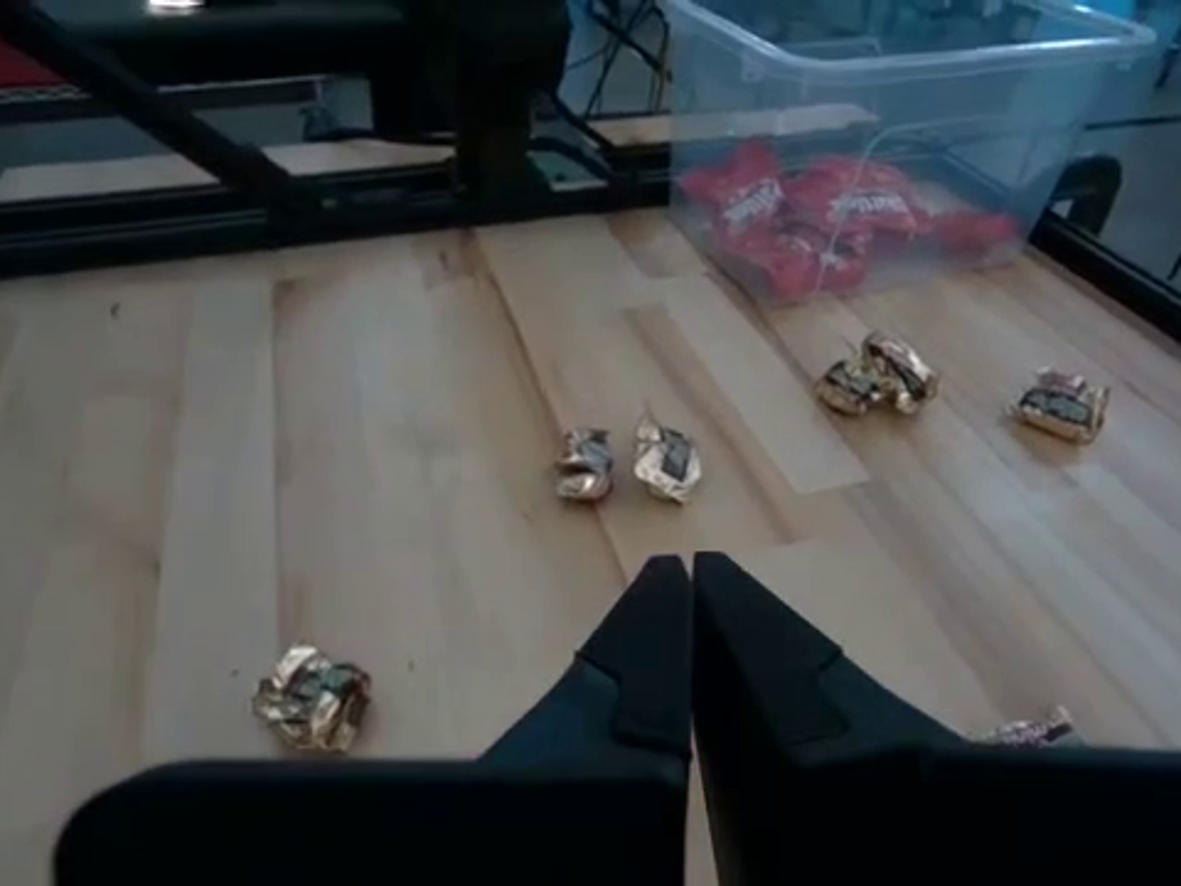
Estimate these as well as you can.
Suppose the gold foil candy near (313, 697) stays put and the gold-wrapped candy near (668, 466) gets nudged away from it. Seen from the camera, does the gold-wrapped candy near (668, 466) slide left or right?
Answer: right
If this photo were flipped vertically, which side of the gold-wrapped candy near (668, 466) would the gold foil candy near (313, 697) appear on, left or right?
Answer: left
